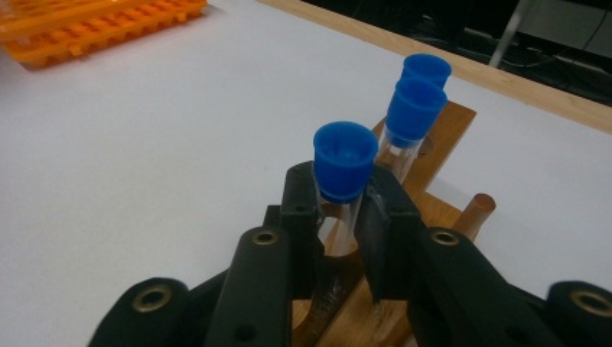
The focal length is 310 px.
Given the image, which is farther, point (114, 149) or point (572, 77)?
point (572, 77)

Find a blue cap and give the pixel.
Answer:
(345, 159)

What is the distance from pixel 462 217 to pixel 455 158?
0.130m

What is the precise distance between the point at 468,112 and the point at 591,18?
155.2 centimetres

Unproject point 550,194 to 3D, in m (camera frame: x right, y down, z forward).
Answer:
(0.184, 0.016, 0.234)

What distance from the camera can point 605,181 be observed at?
0.245 metres

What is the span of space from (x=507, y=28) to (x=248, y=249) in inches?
66.86

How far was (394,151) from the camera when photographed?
8.9cm

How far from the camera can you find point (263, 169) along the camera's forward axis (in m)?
0.244

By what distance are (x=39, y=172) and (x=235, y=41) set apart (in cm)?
25.7

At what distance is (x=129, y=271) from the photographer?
0.606 ft

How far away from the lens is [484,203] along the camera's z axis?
0.135 meters

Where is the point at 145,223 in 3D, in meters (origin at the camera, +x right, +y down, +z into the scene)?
(-0.106, 0.033, 0.207)

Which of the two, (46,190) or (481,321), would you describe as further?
(46,190)

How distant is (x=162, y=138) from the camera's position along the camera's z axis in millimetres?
266

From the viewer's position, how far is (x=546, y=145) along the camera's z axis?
10.74 inches

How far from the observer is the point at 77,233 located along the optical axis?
0.659 feet

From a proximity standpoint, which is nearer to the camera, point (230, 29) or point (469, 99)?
point (469, 99)
